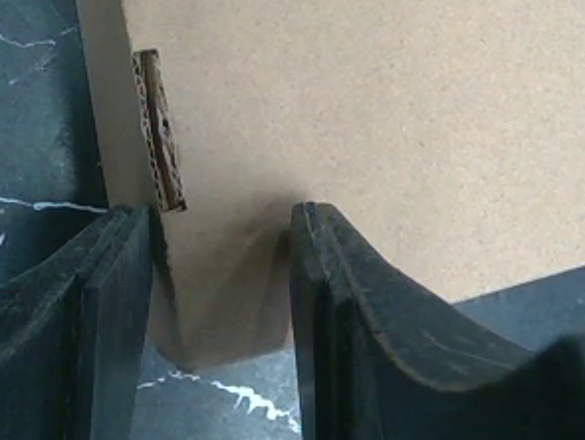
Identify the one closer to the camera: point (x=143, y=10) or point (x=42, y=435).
Point (x=42, y=435)
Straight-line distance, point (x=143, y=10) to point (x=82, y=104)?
About 53 millimeters
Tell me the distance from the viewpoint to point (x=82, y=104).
About 184 millimeters
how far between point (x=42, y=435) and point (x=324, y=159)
About 88 millimeters
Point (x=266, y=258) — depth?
About 150 millimeters
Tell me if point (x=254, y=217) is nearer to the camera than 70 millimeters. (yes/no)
No
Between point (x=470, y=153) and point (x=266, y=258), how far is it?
About 50 millimeters
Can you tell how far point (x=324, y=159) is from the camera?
About 154 millimeters
